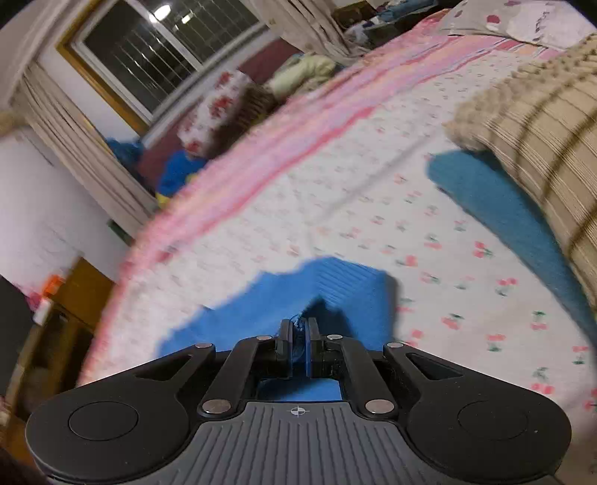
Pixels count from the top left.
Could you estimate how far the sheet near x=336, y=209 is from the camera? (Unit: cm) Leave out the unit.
34.7

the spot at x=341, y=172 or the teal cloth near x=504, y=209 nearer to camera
teal cloth near x=504, y=209

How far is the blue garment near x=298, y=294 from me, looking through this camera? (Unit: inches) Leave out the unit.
10.7

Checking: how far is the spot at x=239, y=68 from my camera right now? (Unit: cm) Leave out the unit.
163.3

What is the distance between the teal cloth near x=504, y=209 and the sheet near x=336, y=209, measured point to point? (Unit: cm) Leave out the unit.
21.7

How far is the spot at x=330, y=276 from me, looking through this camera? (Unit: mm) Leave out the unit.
257

